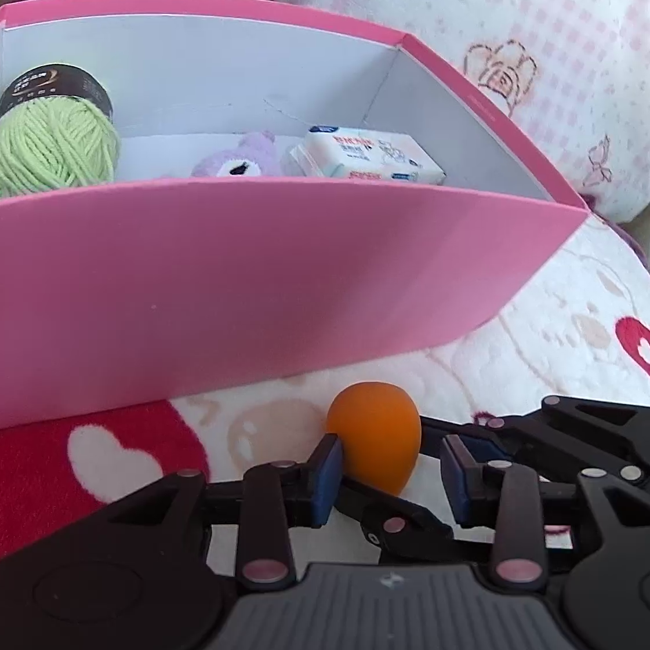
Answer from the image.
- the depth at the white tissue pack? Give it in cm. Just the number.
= 21.7
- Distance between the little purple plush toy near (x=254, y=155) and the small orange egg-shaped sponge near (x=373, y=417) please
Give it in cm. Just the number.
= 16.0
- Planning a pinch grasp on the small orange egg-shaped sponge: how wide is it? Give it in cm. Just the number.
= 3.7
